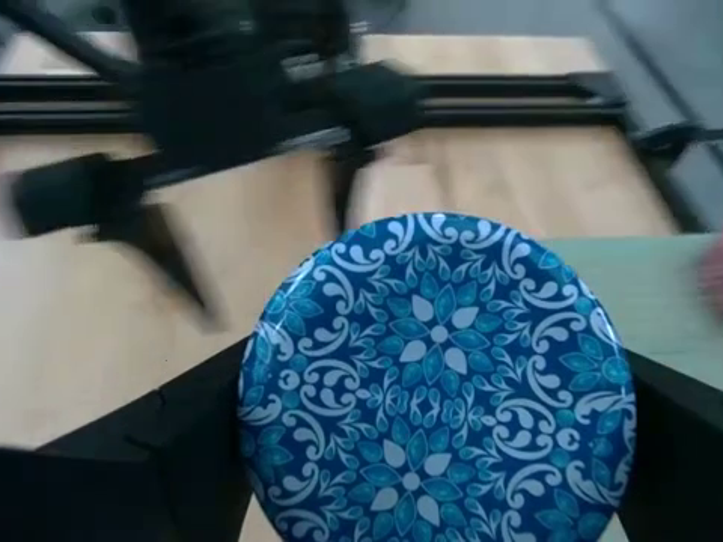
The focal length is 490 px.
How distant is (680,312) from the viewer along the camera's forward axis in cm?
26.9

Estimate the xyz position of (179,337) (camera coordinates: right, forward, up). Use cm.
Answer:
(-14.3, 39.1, -5.3)

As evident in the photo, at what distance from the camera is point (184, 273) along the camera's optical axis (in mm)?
247

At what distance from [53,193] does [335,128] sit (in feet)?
0.404

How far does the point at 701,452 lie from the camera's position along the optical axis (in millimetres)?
64

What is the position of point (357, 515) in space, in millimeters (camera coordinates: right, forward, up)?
(0, 75, -38)

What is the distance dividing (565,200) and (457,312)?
1.561 feet

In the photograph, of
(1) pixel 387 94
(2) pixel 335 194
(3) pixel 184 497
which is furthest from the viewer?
(2) pixel 335 194

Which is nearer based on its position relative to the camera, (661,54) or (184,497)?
(184,497)

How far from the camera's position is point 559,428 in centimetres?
7.4

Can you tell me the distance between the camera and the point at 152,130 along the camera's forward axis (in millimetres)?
193

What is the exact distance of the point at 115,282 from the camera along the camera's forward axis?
41.6 cm

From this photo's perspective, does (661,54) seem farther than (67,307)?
Yes

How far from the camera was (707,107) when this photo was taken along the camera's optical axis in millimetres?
2051

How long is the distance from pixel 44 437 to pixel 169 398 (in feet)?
1.132

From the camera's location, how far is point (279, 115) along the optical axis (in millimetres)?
190

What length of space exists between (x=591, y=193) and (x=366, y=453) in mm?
513

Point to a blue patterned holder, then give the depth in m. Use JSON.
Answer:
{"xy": [437, 378], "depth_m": 0.076}
